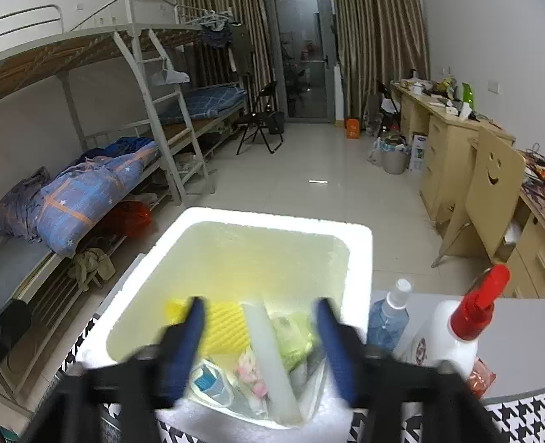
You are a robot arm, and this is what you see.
The white foam box @ (360, 245) — depth in m? Reply in plain English.
The white foam box @ (360, 245) sits 0.18m from the camera.
How far is the red trigger @ (473, 313) from me, looking through this camera in m? Reply in plain English.
The range from the camera to the red trigger @ (473, 313) is 0.12m.
Which is at a greater distance from the camera, pixel (283, 19) or pixel (117, 163)? Reply in plain English.
Of pixel (283, 19) and pixel (117, 163), the one sitting further away is pixel (283, 19).
Give me the depth of pixel (69, 126). [m] Reply in plain English.
In this image, the depth of pixel (69, 126) is roughly 1.67m.
Pixel (350, 69) closer than pixel (259, 290)?
No
What's the distance from my viewpoint to pixel (255, 135) in m? Reply in plain English.
The z-distance from the camera to pixel (255, 135) is 3.07m.
Estimate the distance between the camera and pixel (164, 213). [m] Reply in plain English.
From where the picture was taken, pixel (164, 213) is about 1.95m away.
